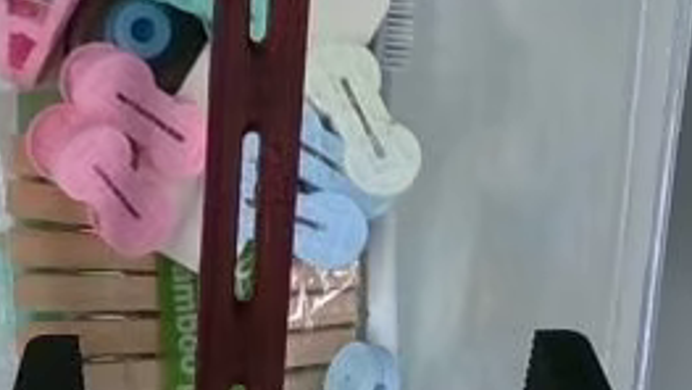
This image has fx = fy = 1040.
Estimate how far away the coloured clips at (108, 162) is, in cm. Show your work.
Actual span ≈ 4.5 cm
Opposite edges: (78, 202), (164, 92)
Span in the image = √((164 - 78)² + (202 - 92)²) = 140 px
Distance = focal length × actual span / span in the image = 1040 × 4.5 / 140 = 33.4 cm
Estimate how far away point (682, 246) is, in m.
1.031
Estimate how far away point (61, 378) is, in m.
0.172
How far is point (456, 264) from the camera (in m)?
0.394
